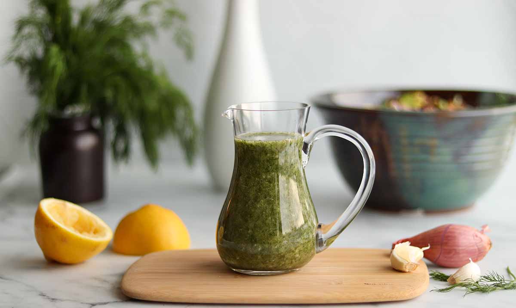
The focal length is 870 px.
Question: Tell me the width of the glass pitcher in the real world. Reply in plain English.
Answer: About 13.4cm, judging by the image.

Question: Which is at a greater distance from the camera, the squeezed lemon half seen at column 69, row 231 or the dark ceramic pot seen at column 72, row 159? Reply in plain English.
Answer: The dark ceramic pot is more distant.

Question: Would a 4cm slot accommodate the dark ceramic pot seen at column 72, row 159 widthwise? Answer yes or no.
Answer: no

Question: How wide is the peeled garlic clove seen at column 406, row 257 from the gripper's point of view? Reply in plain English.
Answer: The peeled garlic clove seen at column 406, row 257: about 2.4cm.

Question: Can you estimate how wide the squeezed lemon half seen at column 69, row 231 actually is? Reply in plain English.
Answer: 6.4cm

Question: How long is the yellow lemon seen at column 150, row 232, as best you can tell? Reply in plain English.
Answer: My estimate is 6.4cm.

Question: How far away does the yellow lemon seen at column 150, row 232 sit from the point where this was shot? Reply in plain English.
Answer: Estimated at 76.7cm.

